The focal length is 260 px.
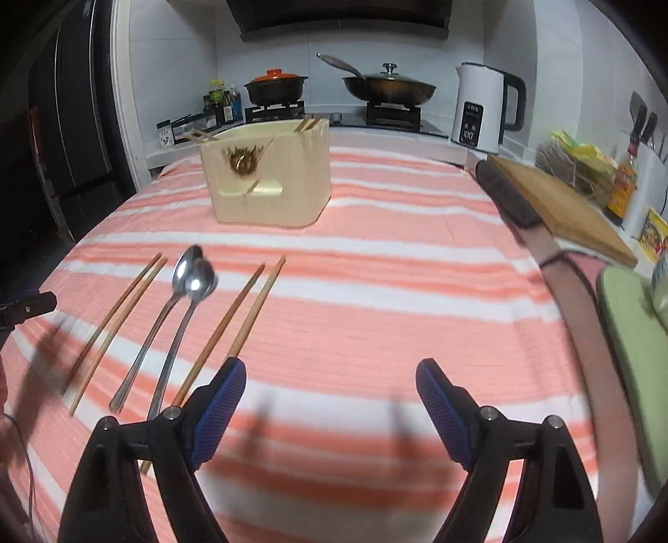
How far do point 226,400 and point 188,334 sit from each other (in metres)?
0.149

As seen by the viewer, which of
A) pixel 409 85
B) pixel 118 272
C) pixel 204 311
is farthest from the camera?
pixel 409 85

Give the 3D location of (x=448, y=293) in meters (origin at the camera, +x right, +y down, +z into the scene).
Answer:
(0.117, 0.005, 0.234)

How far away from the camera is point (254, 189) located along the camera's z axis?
0.976ft

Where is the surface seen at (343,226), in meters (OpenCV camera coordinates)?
(0.018, -0.081, 0.325)

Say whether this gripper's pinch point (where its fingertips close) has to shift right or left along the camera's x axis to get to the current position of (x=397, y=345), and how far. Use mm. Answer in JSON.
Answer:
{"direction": "right", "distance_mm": 53}

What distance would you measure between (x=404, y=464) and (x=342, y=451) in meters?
0.042

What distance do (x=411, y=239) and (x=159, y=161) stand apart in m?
0.871

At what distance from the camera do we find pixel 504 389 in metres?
0.157

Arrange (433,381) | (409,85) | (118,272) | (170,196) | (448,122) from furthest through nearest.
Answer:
(448,122) > (409,85) > (170,196) > (118,272) > (433,381)

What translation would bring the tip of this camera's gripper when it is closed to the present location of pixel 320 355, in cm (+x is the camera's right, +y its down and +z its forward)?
(-0.8, 1.5, 6.5)

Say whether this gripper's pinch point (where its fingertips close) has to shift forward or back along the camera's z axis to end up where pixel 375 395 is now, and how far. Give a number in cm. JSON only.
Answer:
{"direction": "forward", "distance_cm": 3.9}

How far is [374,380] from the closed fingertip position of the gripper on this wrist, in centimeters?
6.5

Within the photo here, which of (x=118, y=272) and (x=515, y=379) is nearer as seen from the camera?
(x=515, y=379)

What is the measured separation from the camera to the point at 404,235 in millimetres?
304

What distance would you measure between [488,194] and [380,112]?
525 millimetres

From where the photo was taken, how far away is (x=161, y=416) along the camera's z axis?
0.065 m

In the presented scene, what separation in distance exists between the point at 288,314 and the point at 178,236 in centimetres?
24.0

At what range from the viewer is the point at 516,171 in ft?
1.097

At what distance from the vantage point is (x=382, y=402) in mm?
164

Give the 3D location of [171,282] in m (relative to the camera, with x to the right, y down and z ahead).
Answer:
(-0.184, -0.007, 0.259)

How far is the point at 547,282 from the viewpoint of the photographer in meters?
0.223

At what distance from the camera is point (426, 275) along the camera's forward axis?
25.2 cm

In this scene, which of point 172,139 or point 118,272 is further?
point 172,139

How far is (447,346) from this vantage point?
0.631ft

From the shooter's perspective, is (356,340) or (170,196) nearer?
(356,340)
